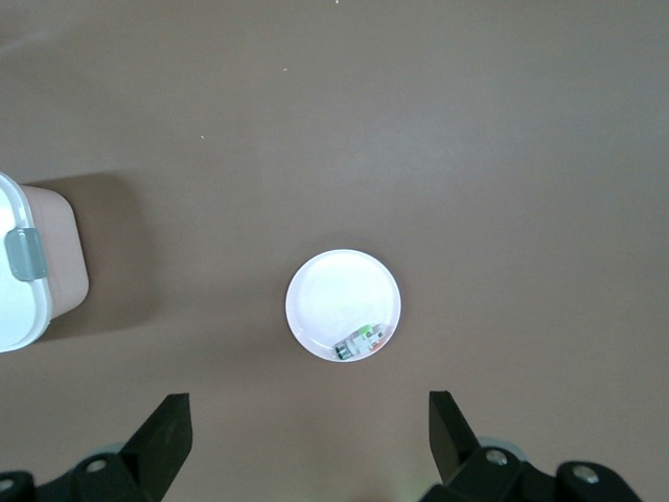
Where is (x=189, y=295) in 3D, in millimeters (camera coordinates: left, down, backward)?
(242, 70, -665)

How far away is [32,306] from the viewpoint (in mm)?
508

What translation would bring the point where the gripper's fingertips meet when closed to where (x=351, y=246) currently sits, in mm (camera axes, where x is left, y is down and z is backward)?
(-35, -70, -493)

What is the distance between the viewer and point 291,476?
700mm

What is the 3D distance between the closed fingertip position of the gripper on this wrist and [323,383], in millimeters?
542

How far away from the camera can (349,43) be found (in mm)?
620

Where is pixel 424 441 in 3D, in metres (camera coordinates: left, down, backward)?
(-0.152, 0.326, -0.693)

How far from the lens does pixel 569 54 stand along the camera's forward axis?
62.2 cm

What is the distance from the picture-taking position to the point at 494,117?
633 mm

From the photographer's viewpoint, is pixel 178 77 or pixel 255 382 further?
pixel 255 382

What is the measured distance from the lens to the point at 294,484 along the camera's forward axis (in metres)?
0.70

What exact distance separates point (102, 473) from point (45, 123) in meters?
0.72

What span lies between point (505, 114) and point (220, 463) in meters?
0.75

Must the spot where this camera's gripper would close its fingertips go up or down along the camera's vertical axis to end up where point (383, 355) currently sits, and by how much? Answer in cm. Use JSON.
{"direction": "down", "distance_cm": 11.1}

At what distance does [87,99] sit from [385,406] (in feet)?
2.27

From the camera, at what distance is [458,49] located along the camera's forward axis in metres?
0.62

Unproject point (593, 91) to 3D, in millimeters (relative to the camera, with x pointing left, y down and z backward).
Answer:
(-403, -253, -628)

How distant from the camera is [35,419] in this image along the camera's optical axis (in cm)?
68.9

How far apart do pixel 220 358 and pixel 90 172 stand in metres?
0.37

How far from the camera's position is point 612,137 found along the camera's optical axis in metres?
0.64

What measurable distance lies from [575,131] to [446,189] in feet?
0.73

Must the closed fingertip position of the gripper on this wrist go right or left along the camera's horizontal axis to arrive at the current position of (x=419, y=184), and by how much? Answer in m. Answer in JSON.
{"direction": "right", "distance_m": 0.143}

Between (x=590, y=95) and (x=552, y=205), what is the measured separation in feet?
0.59

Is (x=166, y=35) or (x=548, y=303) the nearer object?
(x=166, y=35)
